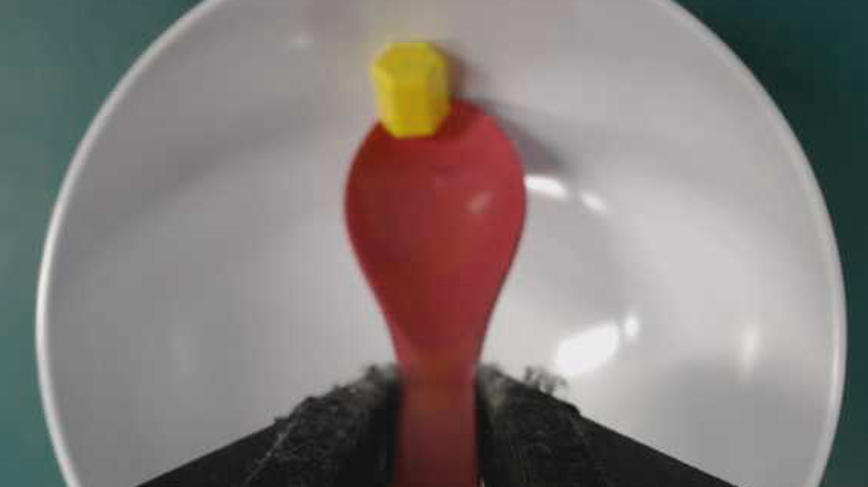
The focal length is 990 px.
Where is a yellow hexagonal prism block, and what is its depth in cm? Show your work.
Location: (410, 83)
Edges: (407, 43), (413, 136)
Span in pixels = sqrt((413 - 407)**2 + (136 - 43)**2) = 93 px
Real span ~ 2.0 cm
Distance = focal length * real span / span in pixels = 990 * 2.0 / 93 = 21.3 cm
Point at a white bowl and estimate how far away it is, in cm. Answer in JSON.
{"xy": [676, 281], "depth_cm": 23.1}
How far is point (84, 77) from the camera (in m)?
0.265
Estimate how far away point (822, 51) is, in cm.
25.2
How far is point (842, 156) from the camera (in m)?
0.254
